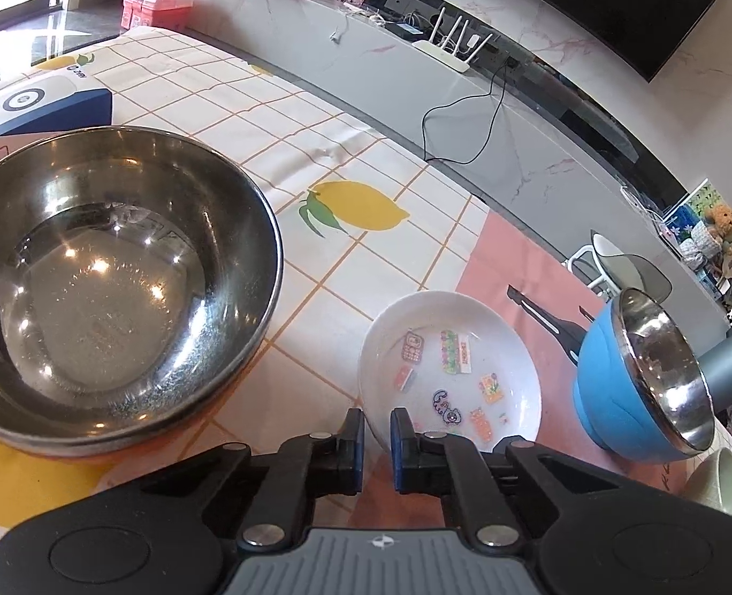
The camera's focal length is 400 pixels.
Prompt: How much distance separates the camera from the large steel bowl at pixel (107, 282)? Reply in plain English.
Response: Somewhere near 4.7 in.

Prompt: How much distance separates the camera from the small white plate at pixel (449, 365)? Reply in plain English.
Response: Somewhere near 7.6 in.

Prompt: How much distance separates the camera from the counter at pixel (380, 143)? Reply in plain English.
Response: Somewhere near 13.2 in.

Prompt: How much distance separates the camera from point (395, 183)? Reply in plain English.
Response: Somewhere near 11.9 in.

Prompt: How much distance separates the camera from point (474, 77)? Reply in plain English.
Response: Somewhere near 44.0 in.

